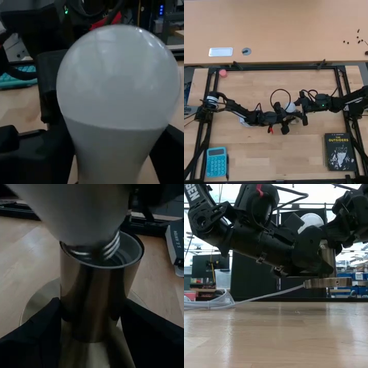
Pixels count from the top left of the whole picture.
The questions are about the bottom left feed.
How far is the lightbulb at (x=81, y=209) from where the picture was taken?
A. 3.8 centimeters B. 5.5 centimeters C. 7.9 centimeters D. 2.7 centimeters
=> B.
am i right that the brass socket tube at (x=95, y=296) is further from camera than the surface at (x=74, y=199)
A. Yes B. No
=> A.
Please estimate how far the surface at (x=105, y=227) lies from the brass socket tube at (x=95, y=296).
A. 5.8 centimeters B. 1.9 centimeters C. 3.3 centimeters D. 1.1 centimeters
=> C.
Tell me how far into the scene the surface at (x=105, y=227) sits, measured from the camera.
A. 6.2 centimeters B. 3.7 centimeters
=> A.
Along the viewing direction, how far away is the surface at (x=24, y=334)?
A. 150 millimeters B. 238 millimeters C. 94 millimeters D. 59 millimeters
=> D.
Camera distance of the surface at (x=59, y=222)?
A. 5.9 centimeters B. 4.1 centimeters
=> A.
